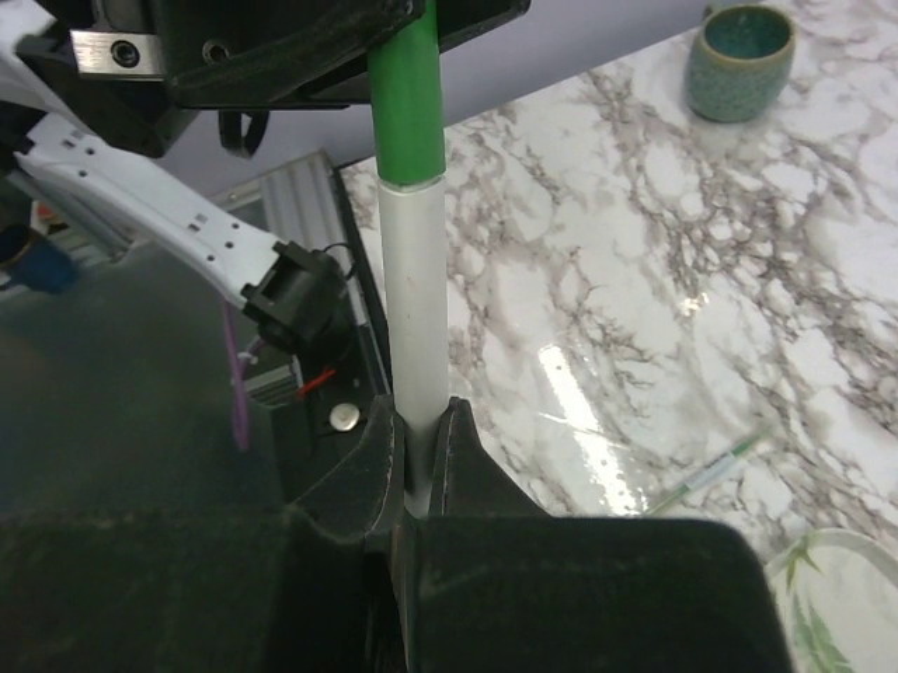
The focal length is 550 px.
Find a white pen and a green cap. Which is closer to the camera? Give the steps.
White pen: at (416, 302), depth: about 11.1 cm
Green cap: at (410, 98), depth: about 9.1 cm
Comparison: 9.1 < 11.1
Closer to the camera: green cap
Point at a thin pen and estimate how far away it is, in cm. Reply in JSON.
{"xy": [709, 470], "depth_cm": 46.5}
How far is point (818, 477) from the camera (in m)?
0.45
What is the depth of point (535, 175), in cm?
64.8
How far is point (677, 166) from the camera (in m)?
0.61
